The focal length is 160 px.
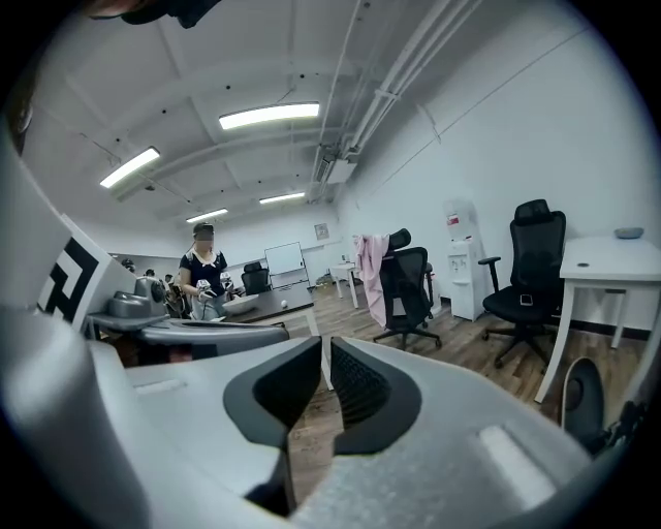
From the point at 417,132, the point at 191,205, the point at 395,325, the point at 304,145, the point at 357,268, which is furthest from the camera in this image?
the point at 191,205

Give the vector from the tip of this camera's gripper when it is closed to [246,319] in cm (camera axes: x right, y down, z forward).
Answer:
(-52.1, 31.7, 78.2)

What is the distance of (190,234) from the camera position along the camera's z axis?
13.608 feet

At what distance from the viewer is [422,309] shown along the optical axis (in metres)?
1.072

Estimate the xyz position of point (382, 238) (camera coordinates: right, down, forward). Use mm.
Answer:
(304, -135, 858)

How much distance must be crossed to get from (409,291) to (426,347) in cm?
63.2

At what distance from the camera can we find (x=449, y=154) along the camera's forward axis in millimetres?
1276

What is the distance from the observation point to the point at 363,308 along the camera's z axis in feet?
8.437

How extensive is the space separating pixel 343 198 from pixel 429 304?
4.147 metres

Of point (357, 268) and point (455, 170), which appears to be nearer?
point (357, 268)

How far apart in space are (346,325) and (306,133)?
346.3cm

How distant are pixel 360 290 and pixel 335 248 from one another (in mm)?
1989

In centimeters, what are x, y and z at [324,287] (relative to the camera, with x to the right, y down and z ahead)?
(-14.8, 82.2, 484.4)

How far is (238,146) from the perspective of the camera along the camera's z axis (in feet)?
7.380

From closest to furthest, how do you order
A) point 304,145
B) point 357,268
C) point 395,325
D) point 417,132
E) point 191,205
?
point 357,268 → point 395,325 → point 417,132 → point 304,145 → point 191,205

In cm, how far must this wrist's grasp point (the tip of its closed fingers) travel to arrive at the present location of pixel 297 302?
100.5

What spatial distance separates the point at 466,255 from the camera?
1.242 meters

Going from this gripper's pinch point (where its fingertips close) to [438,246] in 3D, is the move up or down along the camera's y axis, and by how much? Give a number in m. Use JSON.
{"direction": "up", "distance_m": 0.258}

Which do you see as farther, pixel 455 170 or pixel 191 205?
pixel 191 205

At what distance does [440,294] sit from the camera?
1968 mm

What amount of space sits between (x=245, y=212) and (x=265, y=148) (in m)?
2.641

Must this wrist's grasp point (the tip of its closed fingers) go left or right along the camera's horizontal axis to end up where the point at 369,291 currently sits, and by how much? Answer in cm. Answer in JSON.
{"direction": "right", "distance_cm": 25.1}

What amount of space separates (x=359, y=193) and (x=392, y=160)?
1380 millimetres

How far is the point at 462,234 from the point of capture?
1.313m

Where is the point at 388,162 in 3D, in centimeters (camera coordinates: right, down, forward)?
(100.9, -168.4, 229.6)

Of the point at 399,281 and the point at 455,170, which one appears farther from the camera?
the point at 455,170

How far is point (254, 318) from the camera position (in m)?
0.889
